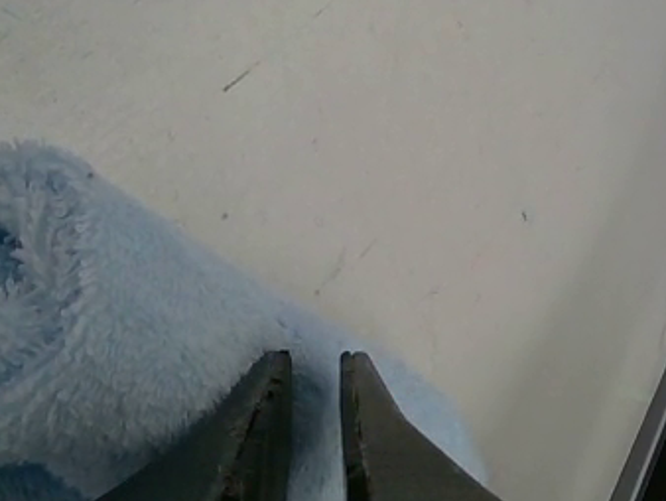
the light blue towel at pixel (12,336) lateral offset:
Left by 4.0cm.
